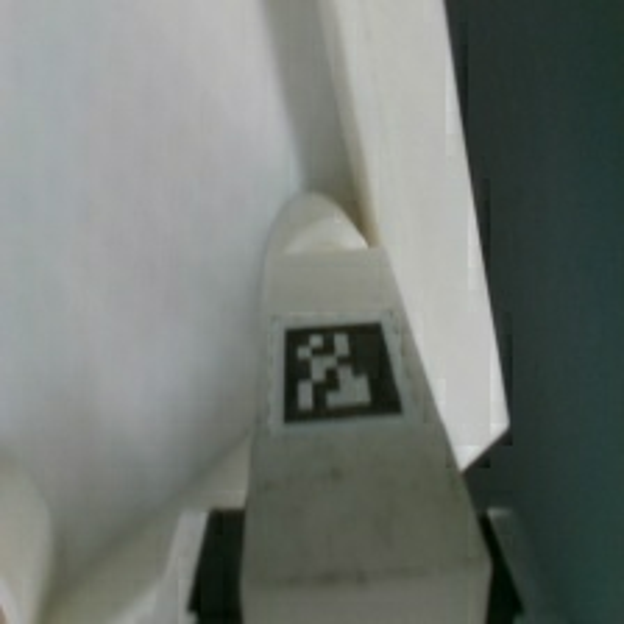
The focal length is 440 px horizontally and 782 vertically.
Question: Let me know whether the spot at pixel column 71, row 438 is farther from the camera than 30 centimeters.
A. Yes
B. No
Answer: B.

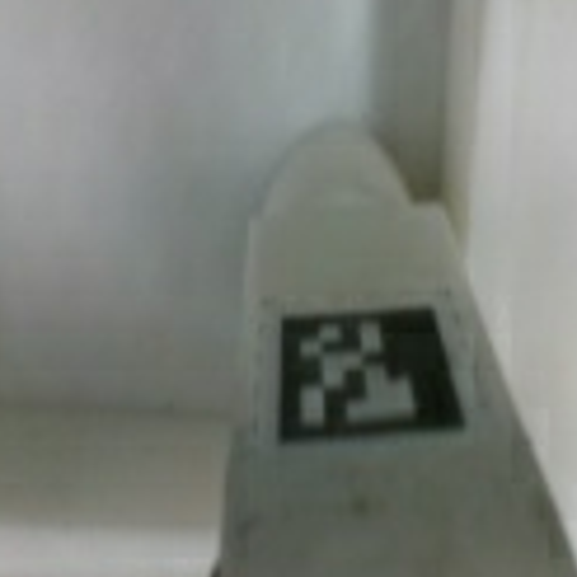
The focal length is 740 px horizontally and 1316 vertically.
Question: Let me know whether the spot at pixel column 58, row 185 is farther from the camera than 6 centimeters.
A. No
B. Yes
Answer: B.

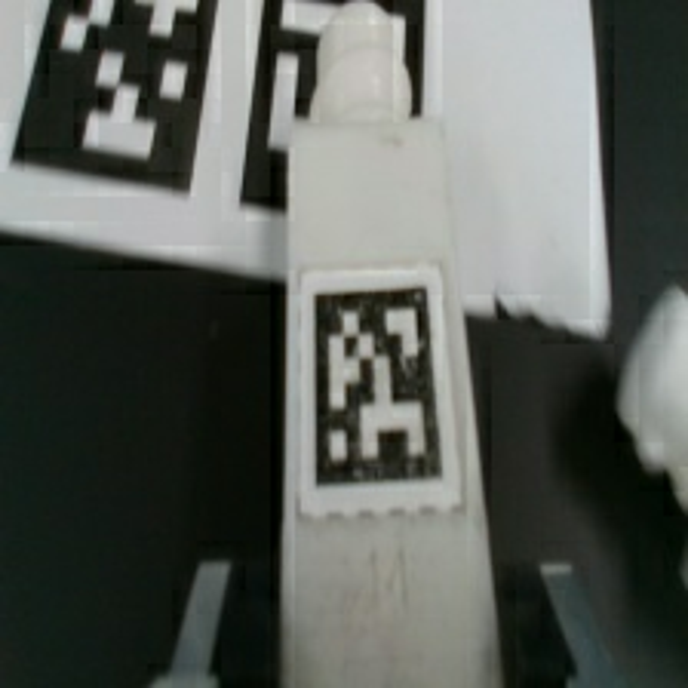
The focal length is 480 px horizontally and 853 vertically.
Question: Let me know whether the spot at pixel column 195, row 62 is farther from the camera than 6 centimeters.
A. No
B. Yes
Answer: B.

